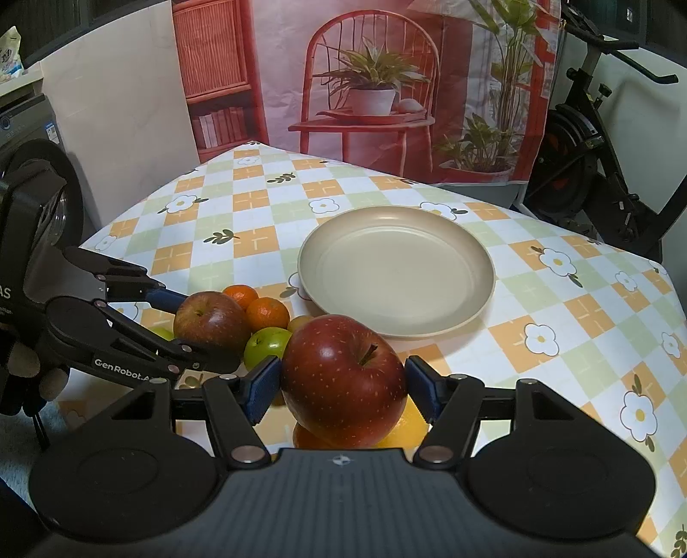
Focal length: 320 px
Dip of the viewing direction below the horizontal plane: 43°
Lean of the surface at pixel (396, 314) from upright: 90°
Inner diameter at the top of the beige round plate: 7 inches
